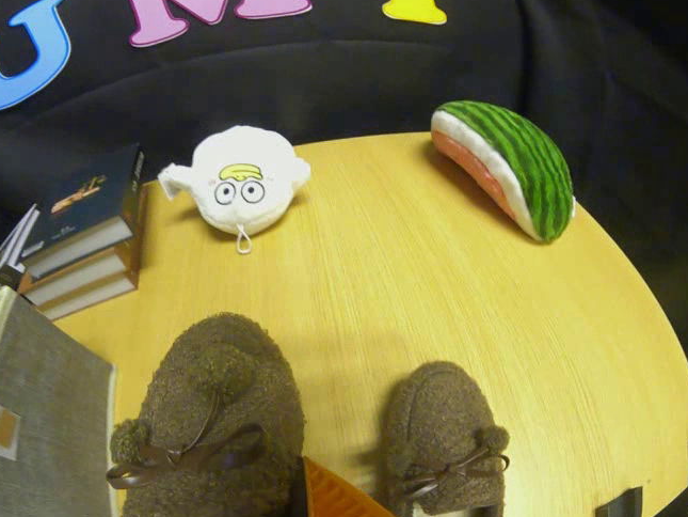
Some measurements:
- Between the white plush toy located at (x=239, y=182) and the box stand stacked books located at (x=90, y=235), what's the distance?
- ~19.7 centimeters
- Point (x=57, y=427) vs the box stand stacked books located at (x=90, y=235): is the first one nearer the camera? (Y/N)
- Y
- Find the real distance, not the image one, between point (x=384, y=85) and the watermelon plush located at (x=512, y=165).
- ~45.7 centimeters
- Between the storage box located at (x=5, y=438) and the watermelon plush located at (x=512, y=165), which is nearer the lens?
- The storage box
- Need depth of the wooden table located at (x=447, y=266) from the camera.
- ~40.1 centimeters
- From where this photo was taken, how far away is the white plush toy located at (x=239, y=182)?
- ~41.4 centimeters
